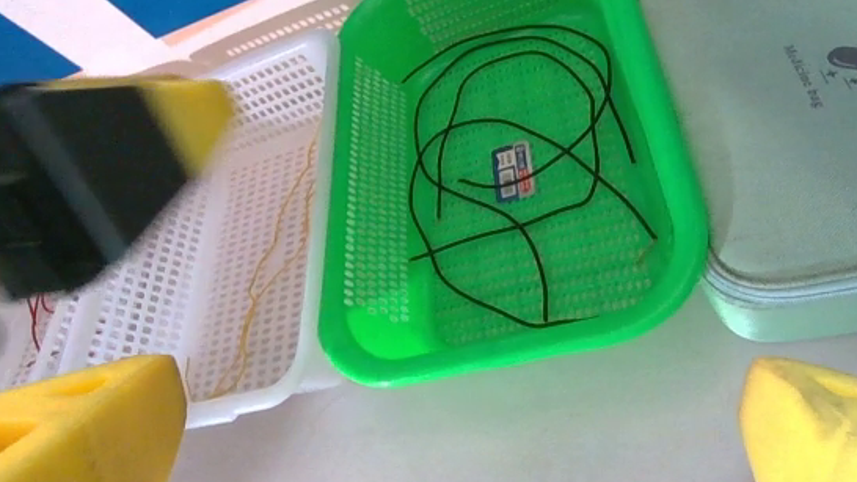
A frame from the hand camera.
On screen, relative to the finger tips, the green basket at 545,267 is higher.
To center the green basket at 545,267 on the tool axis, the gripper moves 0.065 m right and 0.208 m down.
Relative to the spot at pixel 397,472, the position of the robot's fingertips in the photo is higher.
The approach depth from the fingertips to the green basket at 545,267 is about 0.318 m.
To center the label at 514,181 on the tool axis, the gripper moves 0.045 m right and 0.171 m down.
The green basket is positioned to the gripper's right.
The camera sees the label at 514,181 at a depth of 0.517 m.
